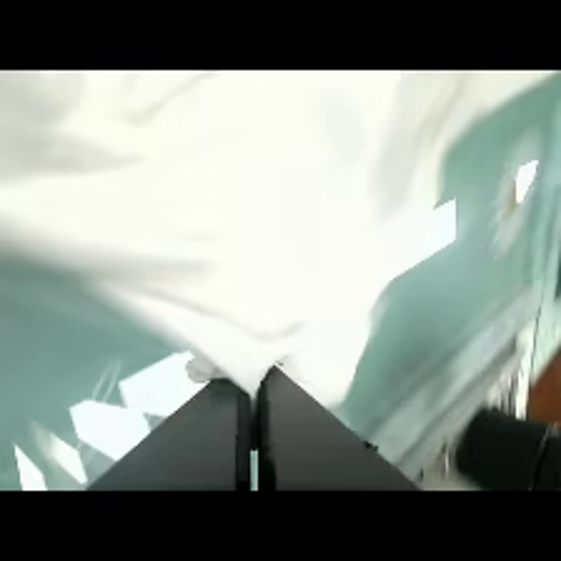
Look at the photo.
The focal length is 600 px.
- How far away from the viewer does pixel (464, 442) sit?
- 62.6 cm.
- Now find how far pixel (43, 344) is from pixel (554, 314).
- 75.8 cm.
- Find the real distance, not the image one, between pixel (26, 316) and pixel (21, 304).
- 0.6 cm.
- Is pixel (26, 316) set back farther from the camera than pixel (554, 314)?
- No.
